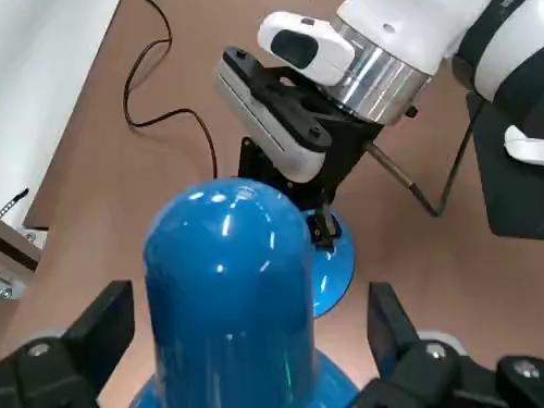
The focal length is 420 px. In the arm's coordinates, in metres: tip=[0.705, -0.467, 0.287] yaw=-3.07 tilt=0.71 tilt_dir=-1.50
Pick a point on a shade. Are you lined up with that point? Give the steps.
Shade: at (230, 276)
Where the gripper would land if lowered vertically: (252, 289)
Gap right in the picture ≈ -0.004 m
Gap up in the picture ≈ -0.007 m, after correcting for the viewing angle (in raw pixels, the point is above the landing spot)
Picture right, in the arm's axes = (cos(yaw), sin(yaw)) = (cos(-3.07), sin(-3.07)) = (-0.997, -0.072)
Picture up, in the arm's axes = (-sin(yaw), cos(yaw)) = (0.072, -0.997)
Move = gap right × picture right + gap up × picture up = -0.004 × (-0.997, -0.072) + (-0.007) × (0.072, -0.997) = (0.003, 0.007) m
New position = tip + move = (0.705, -0.467) + (0.003, 0.007) = (0.708, -0.460) m
Distance to move = √(0.003² + 0.007²) = 0.008 m
Lined up (within 0.02 m)? 0.008 < 0.02, so yes
